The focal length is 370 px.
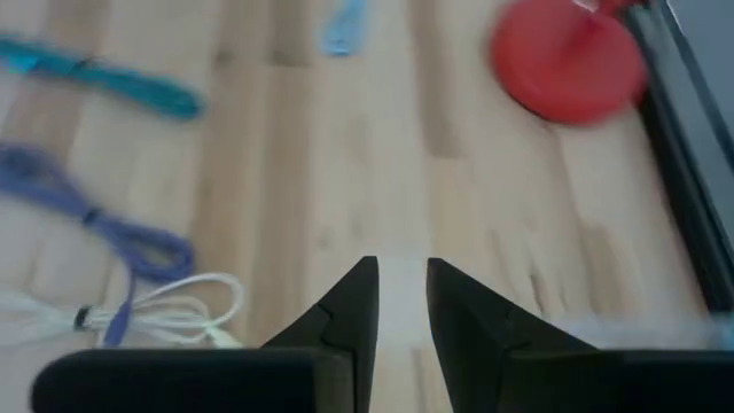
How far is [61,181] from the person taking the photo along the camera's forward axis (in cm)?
25.1

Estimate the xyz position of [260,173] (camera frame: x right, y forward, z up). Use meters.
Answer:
(-0.080, 0.279, 0.025)

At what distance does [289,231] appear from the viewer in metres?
0.267

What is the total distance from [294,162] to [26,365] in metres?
0.204

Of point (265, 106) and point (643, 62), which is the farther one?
point (643, 62)

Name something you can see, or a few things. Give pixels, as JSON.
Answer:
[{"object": "white cable", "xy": [150, 310]}]

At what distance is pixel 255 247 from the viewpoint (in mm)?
259

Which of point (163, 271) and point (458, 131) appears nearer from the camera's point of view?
point (163, 271)

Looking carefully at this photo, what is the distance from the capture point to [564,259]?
0.946 feet

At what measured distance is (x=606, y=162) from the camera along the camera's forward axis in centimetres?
32.8

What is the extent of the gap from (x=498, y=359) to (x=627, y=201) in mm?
327

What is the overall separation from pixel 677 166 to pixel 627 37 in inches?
5.24

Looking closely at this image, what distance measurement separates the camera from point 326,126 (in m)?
0.301

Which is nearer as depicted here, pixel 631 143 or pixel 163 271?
pixel 163 271

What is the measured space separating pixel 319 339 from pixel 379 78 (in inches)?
11.73

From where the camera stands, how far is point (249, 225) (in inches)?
10.39

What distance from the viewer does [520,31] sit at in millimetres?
335

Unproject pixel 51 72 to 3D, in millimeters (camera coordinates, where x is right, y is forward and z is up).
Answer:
(-242, 281, 103)
